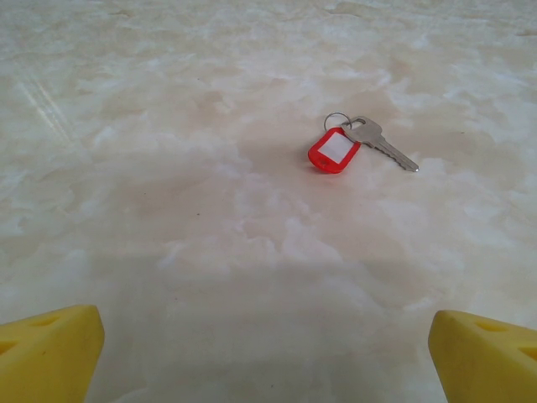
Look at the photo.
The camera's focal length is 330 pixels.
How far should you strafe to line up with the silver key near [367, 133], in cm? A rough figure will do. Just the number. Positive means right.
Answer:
+6
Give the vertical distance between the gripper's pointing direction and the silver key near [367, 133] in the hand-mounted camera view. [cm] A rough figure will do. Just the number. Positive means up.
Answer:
+2
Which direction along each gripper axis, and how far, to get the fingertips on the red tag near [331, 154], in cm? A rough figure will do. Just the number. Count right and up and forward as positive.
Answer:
(+4, +1, +12)
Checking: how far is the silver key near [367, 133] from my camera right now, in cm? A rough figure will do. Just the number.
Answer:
21
